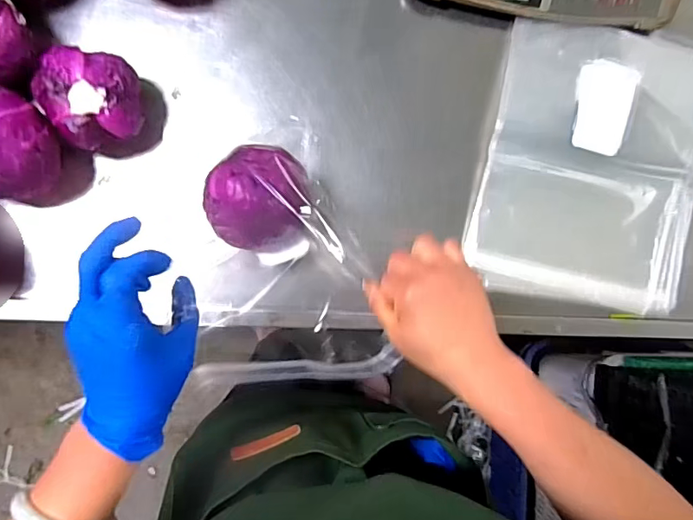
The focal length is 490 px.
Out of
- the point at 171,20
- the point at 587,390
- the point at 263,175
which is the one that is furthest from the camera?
the point at 587,390

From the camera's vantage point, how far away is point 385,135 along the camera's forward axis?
24.55 inches

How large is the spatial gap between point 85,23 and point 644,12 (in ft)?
2.186

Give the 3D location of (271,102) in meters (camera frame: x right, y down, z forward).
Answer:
(-0.092, -0.193, 0.614)

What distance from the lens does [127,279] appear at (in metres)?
0.302

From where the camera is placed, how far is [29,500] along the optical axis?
0.319 m

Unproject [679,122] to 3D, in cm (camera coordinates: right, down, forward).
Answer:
(41.6, -17.1, 61.1)

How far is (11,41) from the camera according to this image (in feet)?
1.749

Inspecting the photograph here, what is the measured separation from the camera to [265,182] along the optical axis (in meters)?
0.498

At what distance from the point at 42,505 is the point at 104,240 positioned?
180 mm

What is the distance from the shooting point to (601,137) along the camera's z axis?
1.968ft

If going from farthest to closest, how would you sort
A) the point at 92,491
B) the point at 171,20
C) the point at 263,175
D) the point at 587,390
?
the point at 587,390, the point at 171,20, the point at 263,175, the point at 92,491

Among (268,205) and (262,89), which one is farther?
(262,89)

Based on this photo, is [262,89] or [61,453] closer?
[61,453]

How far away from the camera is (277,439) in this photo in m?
0.447

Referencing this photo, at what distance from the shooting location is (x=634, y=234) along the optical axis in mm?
626

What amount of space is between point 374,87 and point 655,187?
380mm

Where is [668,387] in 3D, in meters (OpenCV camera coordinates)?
(0.402, 0.160, 0.591)

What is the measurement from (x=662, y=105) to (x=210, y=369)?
0.616 metres

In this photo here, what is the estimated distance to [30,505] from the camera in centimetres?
31.7

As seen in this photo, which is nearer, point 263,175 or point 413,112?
point 263,175

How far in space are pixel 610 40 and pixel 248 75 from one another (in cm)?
45.0

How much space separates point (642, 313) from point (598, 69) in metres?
0.312
